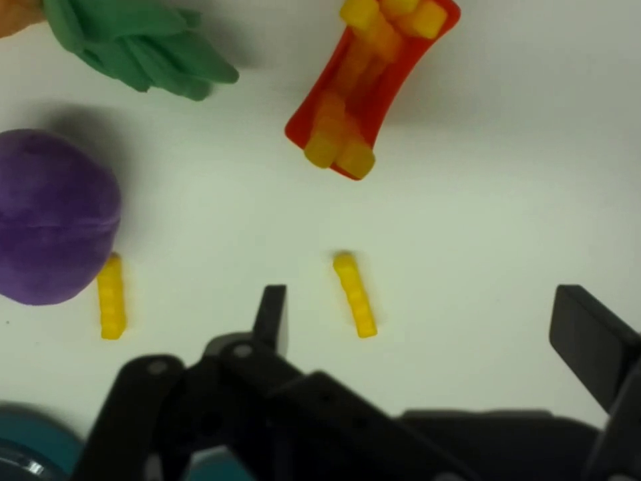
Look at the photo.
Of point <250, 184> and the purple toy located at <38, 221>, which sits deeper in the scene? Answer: Point <250, 184>.
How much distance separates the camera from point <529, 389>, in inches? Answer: 12.4 in.
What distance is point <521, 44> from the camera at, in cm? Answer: 23.5 cm.
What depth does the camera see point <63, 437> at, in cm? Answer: 32.4 cm.
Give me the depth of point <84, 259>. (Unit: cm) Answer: 23.0 cm.
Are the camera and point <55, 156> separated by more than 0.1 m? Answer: Yes.
